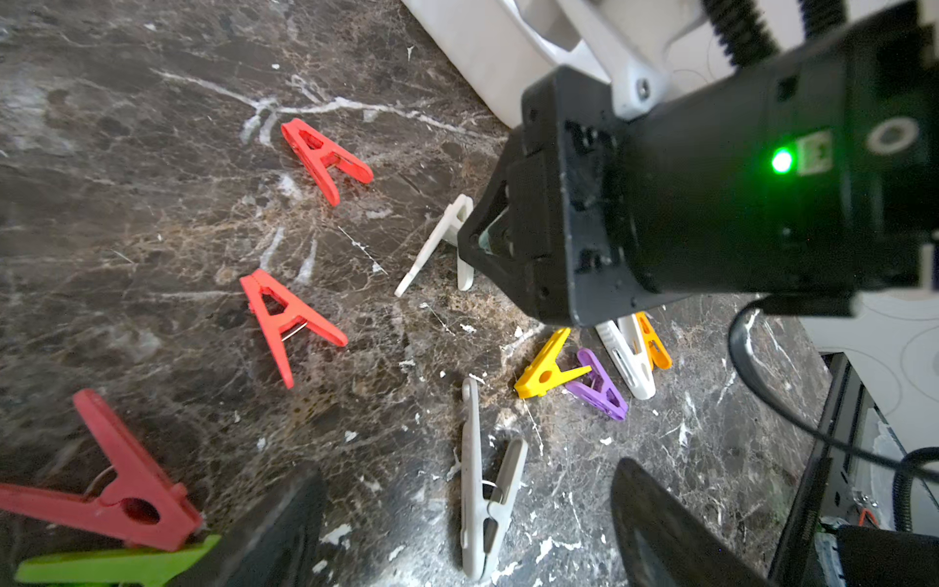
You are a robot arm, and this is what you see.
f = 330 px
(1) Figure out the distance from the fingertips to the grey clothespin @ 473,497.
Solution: Something like 6 centimeters.
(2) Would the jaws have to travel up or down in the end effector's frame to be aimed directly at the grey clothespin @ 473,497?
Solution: Go down.
